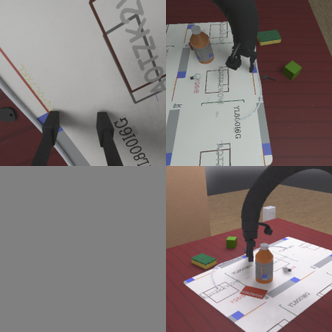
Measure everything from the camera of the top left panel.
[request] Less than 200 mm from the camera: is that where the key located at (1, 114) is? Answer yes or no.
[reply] Yes
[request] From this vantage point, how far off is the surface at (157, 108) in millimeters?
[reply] Around 132 mm
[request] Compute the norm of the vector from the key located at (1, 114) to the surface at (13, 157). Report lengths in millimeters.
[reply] Around 72 mm
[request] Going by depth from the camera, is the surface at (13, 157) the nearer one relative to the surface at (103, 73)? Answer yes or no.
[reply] No
